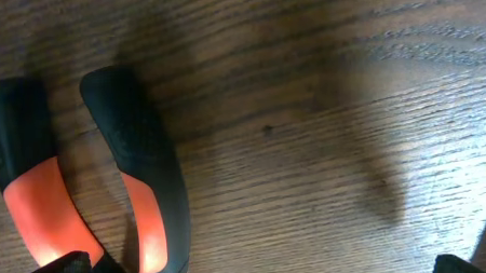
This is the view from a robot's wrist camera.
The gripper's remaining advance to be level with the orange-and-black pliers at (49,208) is 0.6 inches.
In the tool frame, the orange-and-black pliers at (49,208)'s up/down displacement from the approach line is 0.3 inches up.
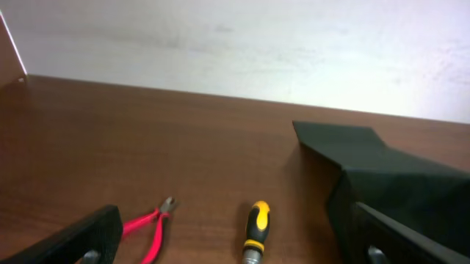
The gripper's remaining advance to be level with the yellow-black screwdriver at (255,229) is 5.6 inches.
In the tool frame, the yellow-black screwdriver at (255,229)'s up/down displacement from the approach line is 6.6 inches down.
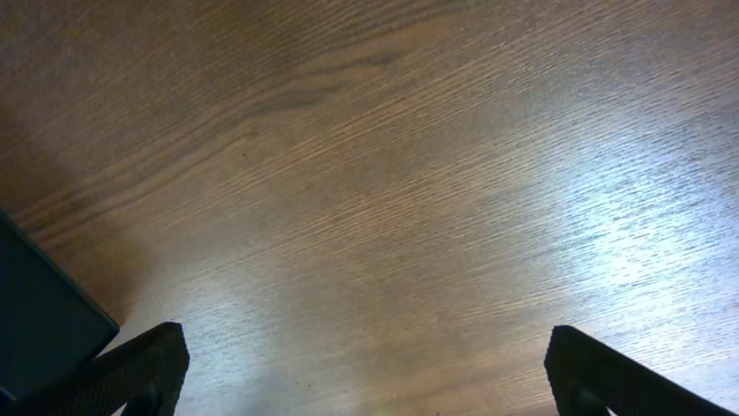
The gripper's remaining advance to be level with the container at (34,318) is 5.6 inches.
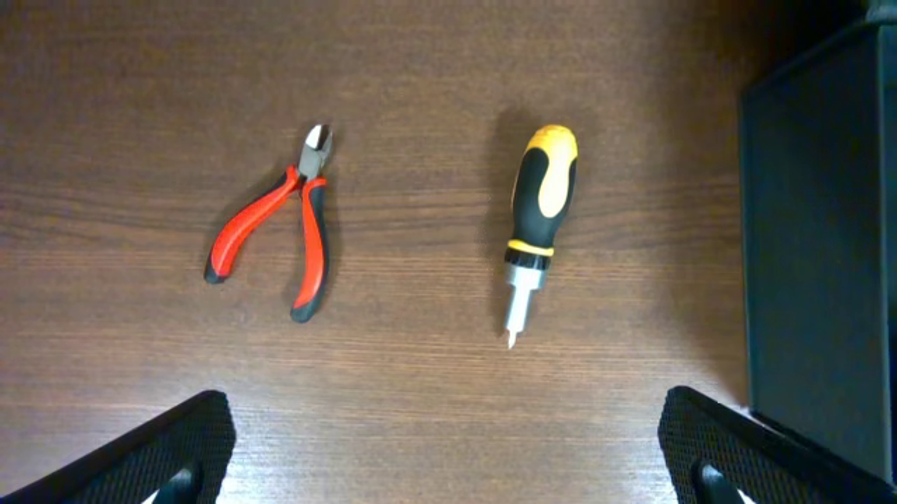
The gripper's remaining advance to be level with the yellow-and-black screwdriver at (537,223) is 5.6 inches.
